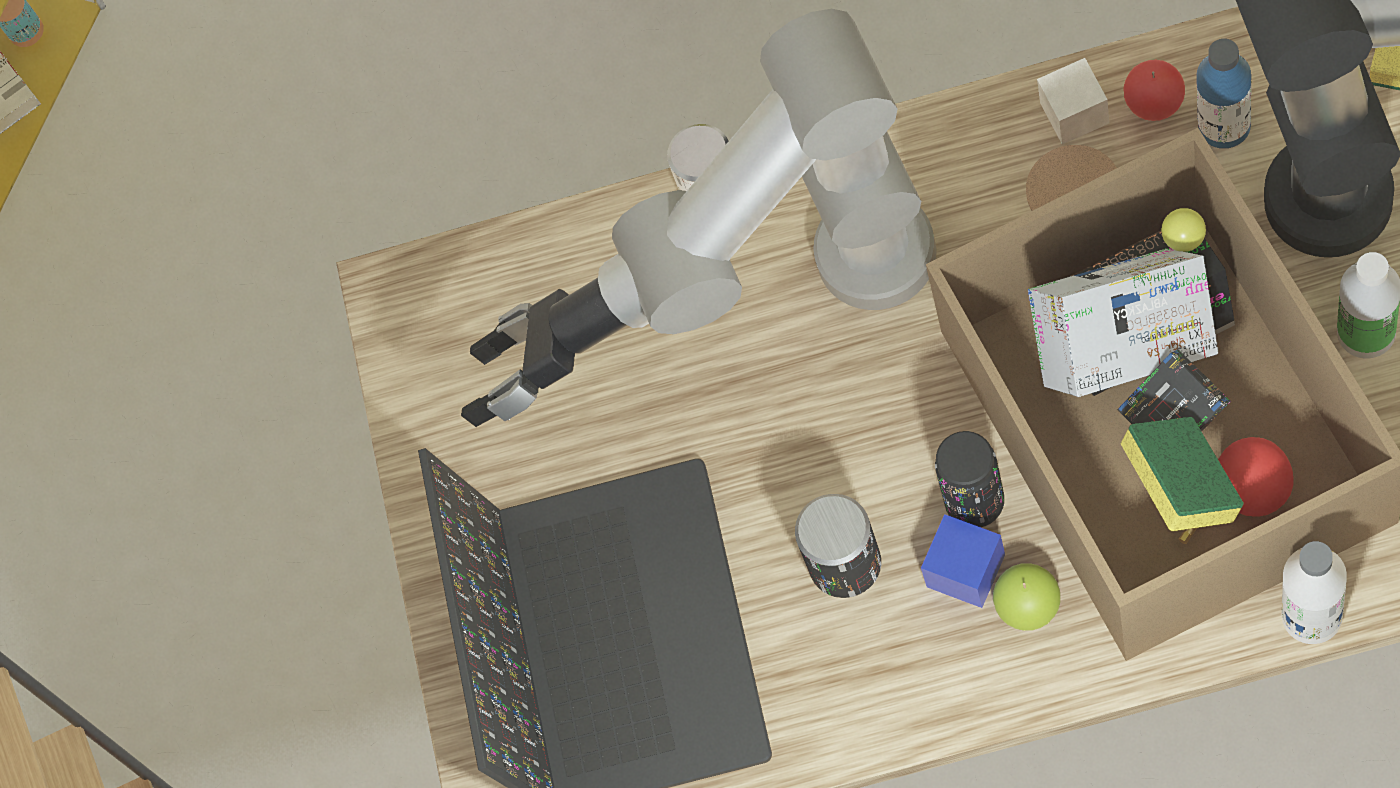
How far is the ball at (1183, 230) from the box at (1175, 394)?
0.16 meters
Tell me how far it is between the sponge at (1181, 473) and the block at (1073, 101).
0.48 meters
Report the depth value at the sponge at (1181, 473).
2.86 meters
Please tell me the depth of the ball at (1183, 230) as seen from the camera.
2.96 meters
Compute the depth of point (1201, 290) in camera coordinates.
2.95 meters
